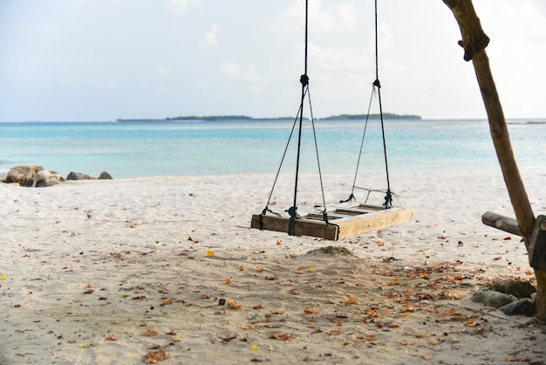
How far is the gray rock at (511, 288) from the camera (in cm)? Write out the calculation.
Edge pixels: (489, 284), (536, 291)
Actual size: about 37.6 cm
Size in the image = sqrt((536 - 489)^2 + (291 - 284)^2) = 48 px
Focal length: about 590 px
Depth = focal length * actual size / size in the image = 590 * 37.6 / 48 = 462.2 cm
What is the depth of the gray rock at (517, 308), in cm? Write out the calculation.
Edge pixels: (499, 308), (534, 310)
Actual size: about 25.0 cm
Size in the image = sqrt((534 - 499)^2 + (310 - 308)^2) = 35 px
Depth = focal length * actual size / size in the image = 590 * 25.0 / 35 = 421.4 cm
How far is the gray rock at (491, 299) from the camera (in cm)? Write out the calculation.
Edge pixels: (474, 293), (513, 301)
Actual size: about 30.8 cm
Size in the image = sqrt((513 - 474)^2 + (301 - 293)^2) = 40 px
Depth = focal length * actual size / size in the image = 590 * 30.8 / 40 = 454.3 cm
